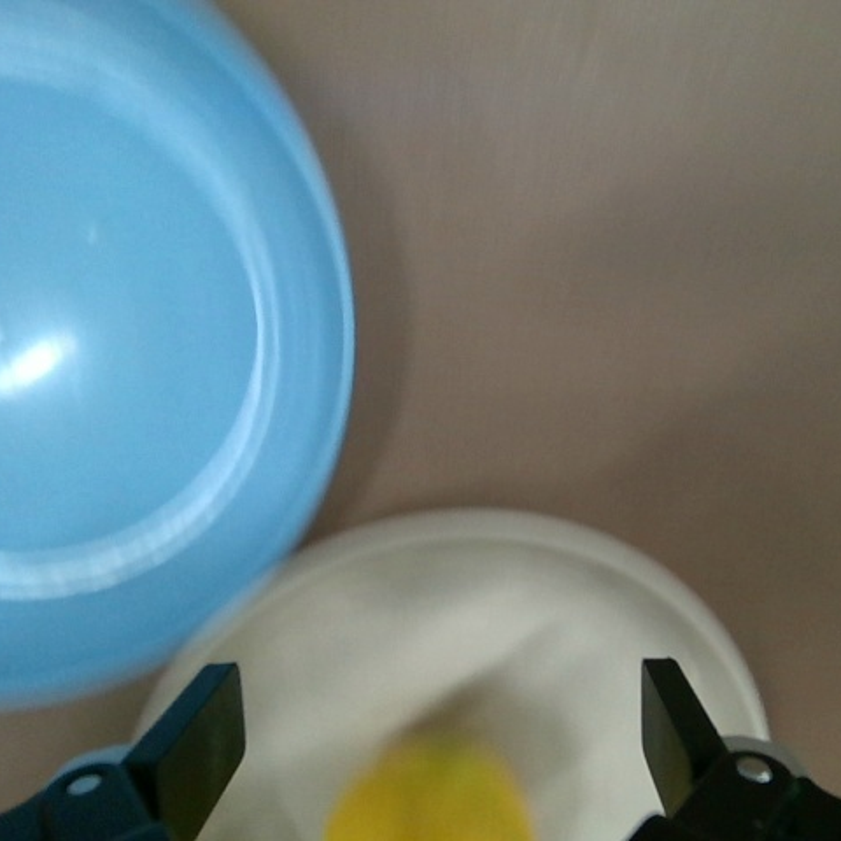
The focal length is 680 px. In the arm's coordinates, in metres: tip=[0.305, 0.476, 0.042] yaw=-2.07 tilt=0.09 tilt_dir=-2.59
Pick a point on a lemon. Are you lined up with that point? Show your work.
Lemon: at (435, 799)
Going straight down, the gripper lands at: (441, 593)
Offset right in the picture: about -0.003 m
Offset up in the picture: about -0.059 m
Picture right, in the arm's axes = (cos(yaw), sin(yaw)) = (cos(-2.07), sin(-2.07)) = (-0.479, -0.878)
Picture up, in the arm's axes = (-sin(yaw), cos(yaw)) = (0.878, -0.479)
Move = offset right * picture right + offset up * picture up = -0.003 * (-0.479, -0.878) + (-0.059) * (0.878, -0.479) = (-0.050, 0.031) m
Target = tip + move = (0.305, 0.476) + (-0.050, 0.031) = (0.255, 0.507) m
Distance to move = sqrt((-0.050)^2 + 0.031^2) = 0.059 m
Lined up (within 0.02 m)? 0.059 >= 0.02, so no
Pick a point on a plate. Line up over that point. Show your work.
Plate: at (501, 587)
Going straight down, the gripper lands at: (441, 593)
Offset right in the picture: about 0.020 m
Offset up in the picture: about 0.002 m
Picture right, in the arm's axes = (cos(yaw), sin(yaw)) = (cos(-2.07), sin(-2.07)) = (-0.479, -0.878)
Picture up, in the arm's axes = (-sin(yaw), cos(yaw)) = (0.878, -0.479)
Move = offset right * picture right + offset up * picture up = 0.020 * (-0.479, -0.878) + 0.002 * (0.878, -0.479) = (-0.008, -0.019) m
Target = tip + move = (0.305, 0.476) + (-0.008, -0.019) = (0.297, 0.457) m
Distance to move = sqrt((-0.008)^2 + (-0.019)^2) = 0.021 m
Lined up before the move (within 0.02 m)? 0.021 >= 0.02, so no
